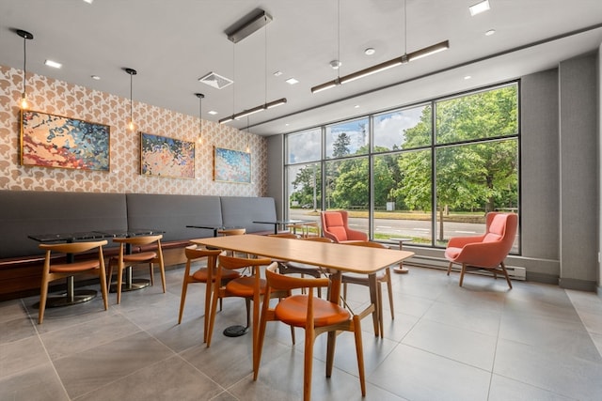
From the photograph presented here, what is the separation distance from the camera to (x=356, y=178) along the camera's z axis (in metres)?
6.72

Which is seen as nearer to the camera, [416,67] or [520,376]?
[520,376]

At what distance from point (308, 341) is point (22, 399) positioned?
6.09 ft

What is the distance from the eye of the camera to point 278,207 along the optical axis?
809cm

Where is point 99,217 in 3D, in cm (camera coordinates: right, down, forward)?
(-350, 29, 466)

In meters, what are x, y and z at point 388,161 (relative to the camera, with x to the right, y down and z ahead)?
(2.02, -0.91, 6.17)

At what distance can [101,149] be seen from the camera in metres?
5.00

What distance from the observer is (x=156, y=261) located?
12.9ft

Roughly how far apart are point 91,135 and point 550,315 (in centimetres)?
730

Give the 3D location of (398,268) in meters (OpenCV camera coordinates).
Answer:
(1.92, 1.33, 5.30)

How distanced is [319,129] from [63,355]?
261 inches

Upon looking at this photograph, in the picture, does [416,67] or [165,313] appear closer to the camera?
[165,313]

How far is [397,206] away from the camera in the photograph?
241 inches

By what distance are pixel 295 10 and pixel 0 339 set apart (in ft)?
14.3

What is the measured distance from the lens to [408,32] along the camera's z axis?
11.1 ft

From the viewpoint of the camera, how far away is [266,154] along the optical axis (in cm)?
840

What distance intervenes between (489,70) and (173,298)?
5849 mm

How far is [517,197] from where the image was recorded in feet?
15.5

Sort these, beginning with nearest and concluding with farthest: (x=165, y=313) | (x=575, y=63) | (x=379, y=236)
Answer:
1. (x=165, y=313)
2. (x=575, y=63)
3. (x=379, y=236)

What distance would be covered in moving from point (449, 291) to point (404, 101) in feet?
12.4

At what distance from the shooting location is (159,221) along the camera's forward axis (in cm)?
540

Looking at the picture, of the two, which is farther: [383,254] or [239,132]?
[239,132]

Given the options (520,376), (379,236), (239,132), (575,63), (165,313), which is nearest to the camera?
(520,376)
